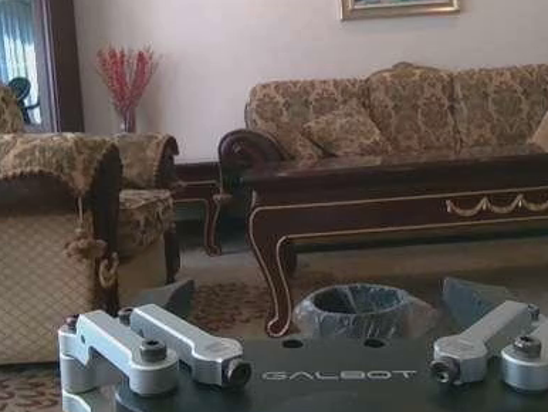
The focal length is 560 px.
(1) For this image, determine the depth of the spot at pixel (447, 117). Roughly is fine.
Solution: It's 134 in away.
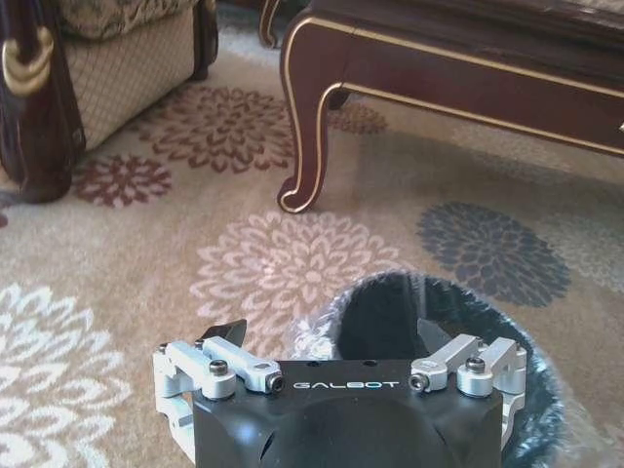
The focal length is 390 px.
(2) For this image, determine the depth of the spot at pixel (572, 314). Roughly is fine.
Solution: It's 32 in away.
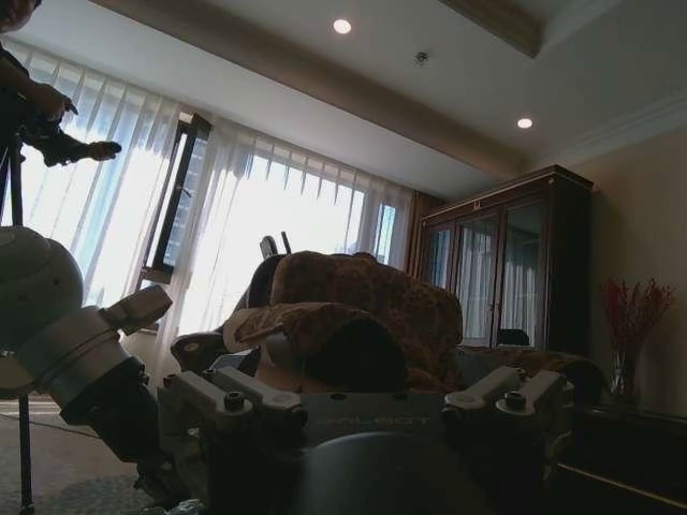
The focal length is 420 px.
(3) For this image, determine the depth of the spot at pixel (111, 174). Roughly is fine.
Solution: It's 128 in away.
